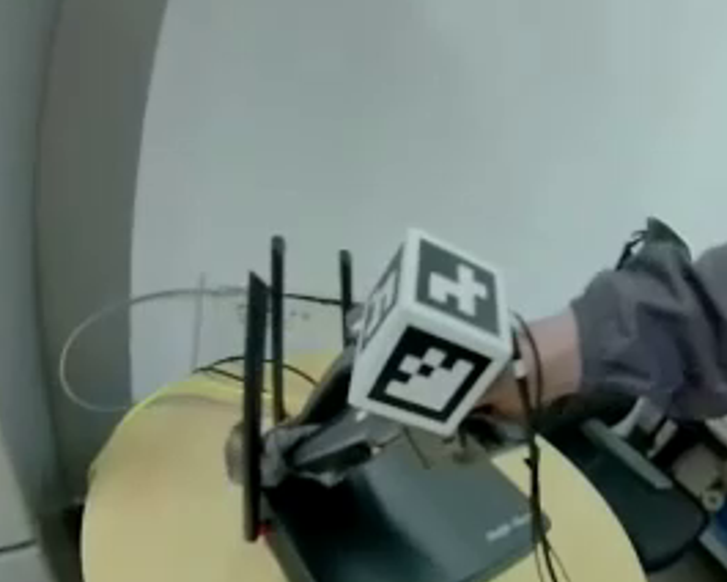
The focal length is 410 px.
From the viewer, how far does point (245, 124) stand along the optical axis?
1.697ft

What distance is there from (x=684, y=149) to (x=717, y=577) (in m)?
1.929

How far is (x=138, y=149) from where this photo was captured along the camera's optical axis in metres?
0.479

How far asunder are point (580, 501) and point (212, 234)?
0.587 meters

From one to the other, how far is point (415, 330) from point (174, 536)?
25.1cm

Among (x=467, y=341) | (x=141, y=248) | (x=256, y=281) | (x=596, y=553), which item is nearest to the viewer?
(x=467, y=341)

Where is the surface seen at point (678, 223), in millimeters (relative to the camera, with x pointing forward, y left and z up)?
(1063, -901, 250)

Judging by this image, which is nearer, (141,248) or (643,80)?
(141,248)

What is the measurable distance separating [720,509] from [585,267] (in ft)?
5.428

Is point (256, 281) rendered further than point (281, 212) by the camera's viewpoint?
No

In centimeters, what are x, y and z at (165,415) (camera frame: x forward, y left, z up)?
(40.2, 21.0, -12.1)

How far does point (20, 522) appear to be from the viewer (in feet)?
0.782

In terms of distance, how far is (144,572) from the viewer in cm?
23.0

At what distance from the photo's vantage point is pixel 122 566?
22.9 centimetres

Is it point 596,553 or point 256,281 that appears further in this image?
point 596,553

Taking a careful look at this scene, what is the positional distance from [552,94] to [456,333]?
0.649 m

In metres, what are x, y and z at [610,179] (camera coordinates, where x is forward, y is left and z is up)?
(0.805, -0.498, 0.255)

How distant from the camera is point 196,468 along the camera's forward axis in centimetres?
34.3

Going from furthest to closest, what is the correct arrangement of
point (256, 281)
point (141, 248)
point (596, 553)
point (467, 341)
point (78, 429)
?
point (78, 429), point (141, 248), point (596, 553), point (256, 281), point (467, 341)

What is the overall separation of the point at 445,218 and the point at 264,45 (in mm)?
352

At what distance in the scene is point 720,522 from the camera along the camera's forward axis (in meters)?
1.348

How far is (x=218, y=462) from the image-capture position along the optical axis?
358 mm

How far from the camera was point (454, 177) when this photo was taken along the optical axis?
649 millimetres
